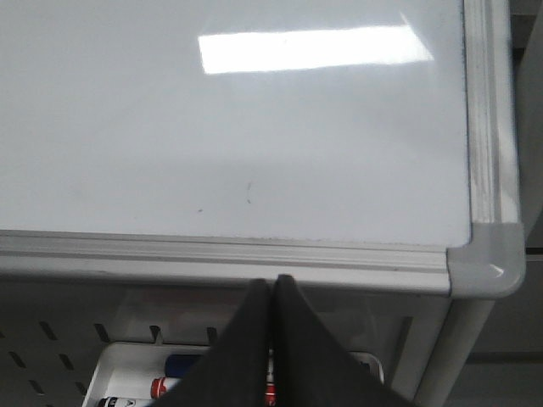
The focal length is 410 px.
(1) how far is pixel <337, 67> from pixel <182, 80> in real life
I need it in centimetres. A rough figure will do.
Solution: 7
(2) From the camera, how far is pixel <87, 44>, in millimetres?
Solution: 202
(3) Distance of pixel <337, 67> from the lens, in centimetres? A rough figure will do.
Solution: 19
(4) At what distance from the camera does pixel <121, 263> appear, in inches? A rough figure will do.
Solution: 7
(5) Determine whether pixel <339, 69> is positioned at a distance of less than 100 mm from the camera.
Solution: No
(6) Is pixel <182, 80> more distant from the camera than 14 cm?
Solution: Yes
